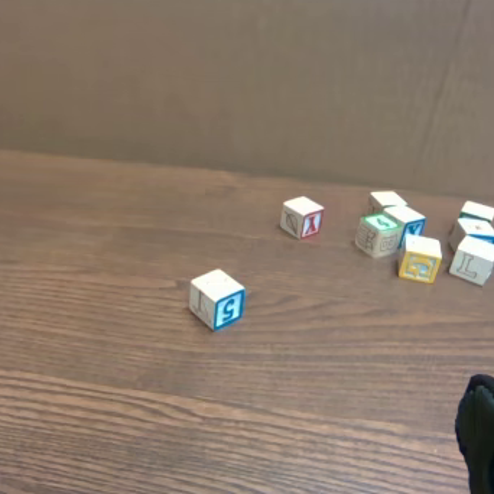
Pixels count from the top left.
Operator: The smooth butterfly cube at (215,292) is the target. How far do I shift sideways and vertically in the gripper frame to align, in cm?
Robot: The gripper should go 1 cm right and 12 cm down.
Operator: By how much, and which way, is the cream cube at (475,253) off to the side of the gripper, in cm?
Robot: I'd say 24 cm right.
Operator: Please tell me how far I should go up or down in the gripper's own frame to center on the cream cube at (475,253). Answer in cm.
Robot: The TCP, moving up or down in the gripper's own frame to center on the cream cube at (475,253), needs to go 13 cm down.
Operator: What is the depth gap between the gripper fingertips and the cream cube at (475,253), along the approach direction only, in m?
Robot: The cream cube at (475,253) is 0.30 m ahead.
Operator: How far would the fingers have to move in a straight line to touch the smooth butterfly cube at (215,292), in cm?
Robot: About 25 cm.
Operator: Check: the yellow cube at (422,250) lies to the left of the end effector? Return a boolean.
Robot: False
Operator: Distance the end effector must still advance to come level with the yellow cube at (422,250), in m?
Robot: 0.30 m along the approach axis.
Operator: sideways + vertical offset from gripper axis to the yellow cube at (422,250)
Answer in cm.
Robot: Aligning the claw with the yellow cube at (422,250) in the gripper's frame takes 19 cm right and 12 cm down.
